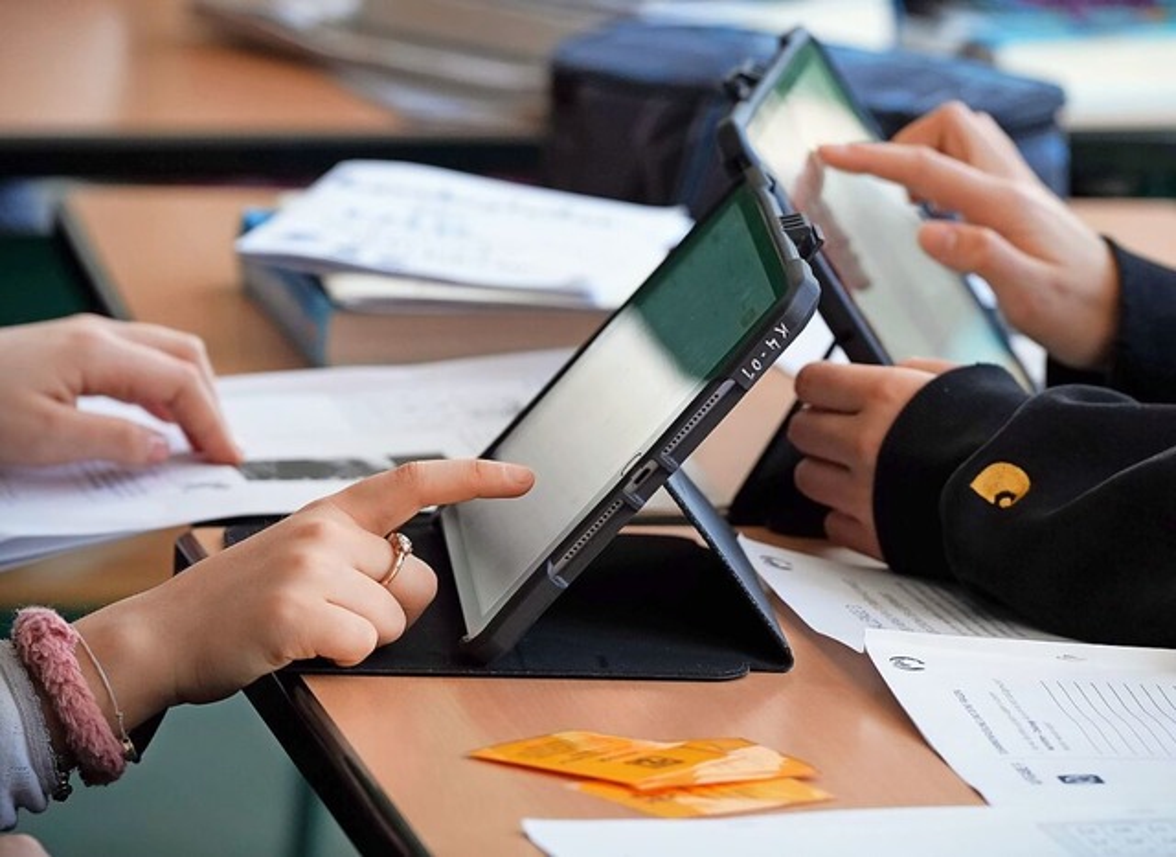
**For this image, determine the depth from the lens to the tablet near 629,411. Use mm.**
about 1120 mm

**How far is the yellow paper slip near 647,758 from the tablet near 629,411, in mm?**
about 151 mm

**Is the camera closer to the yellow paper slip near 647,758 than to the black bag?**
yes

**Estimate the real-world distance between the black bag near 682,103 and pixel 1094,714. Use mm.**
about 892 mm

